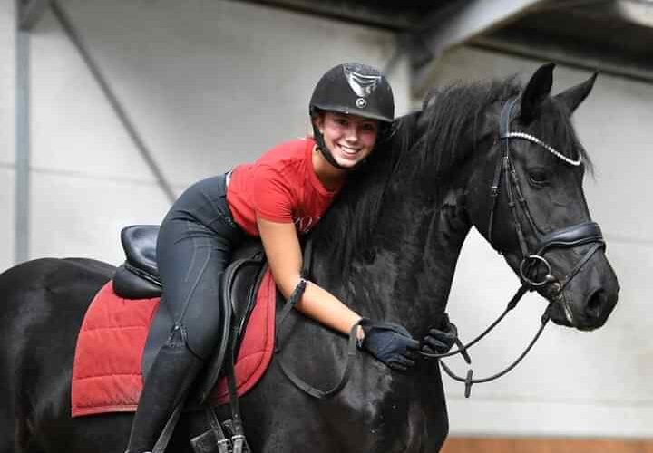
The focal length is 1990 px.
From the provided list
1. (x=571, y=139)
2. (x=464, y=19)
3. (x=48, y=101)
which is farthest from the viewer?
(x=464, y=19)

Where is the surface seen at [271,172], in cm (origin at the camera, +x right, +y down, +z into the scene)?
(-16, -16, 588)

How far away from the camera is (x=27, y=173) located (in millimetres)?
11891

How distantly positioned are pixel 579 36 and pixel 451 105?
1104 centimetres

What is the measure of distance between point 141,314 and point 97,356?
0.23 metres

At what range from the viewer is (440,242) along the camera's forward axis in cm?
596

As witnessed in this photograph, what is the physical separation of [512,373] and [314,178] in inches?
382

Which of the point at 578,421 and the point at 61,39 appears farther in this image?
the point at 578,421

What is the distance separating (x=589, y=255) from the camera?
530 centimetres

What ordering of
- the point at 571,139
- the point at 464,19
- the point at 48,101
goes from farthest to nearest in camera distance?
the point at 464,19 → the point at 48,101 → the point at 571,139

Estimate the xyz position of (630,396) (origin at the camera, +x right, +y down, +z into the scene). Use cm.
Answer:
(254, 142, 1659)

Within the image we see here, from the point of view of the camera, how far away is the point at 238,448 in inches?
228

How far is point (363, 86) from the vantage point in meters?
5.82

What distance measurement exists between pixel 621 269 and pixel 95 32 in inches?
233

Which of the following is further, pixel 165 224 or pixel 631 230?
pixel 631 230

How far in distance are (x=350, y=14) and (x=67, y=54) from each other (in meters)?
3.00

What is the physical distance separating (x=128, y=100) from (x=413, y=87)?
310 centimetres

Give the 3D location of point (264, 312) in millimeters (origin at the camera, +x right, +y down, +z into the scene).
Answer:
(-186, 256, 5945)

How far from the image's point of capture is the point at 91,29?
1262 cm

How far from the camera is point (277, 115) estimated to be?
1386cm

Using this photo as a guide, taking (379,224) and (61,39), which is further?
(61,39)

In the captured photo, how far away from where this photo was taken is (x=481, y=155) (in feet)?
19.2

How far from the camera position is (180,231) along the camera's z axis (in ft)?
20.4
